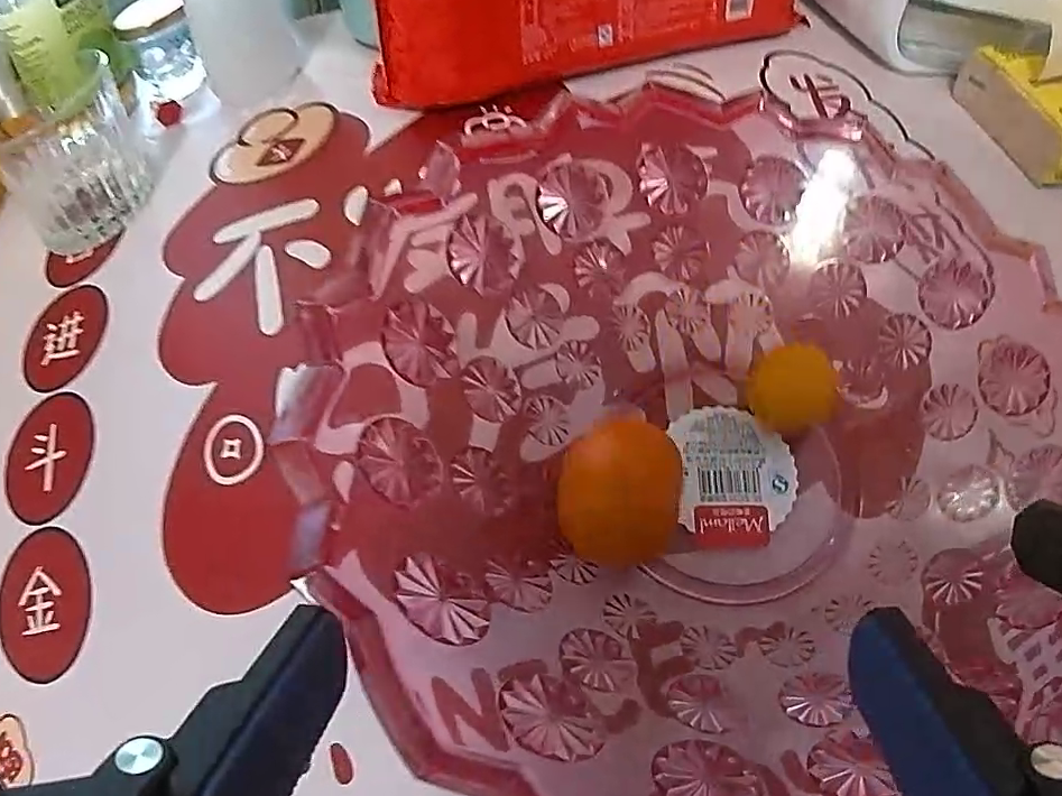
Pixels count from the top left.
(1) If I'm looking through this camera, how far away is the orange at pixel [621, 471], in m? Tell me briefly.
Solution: The camera is 0.201 m from the orange at pixel [621, 471].
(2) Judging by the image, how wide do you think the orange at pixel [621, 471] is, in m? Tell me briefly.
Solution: About 0.037 m.
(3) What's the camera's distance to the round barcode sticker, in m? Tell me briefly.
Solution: Estimated at 0.243 m.
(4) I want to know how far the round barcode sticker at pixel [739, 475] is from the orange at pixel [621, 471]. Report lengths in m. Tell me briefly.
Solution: 0.061 m or so.
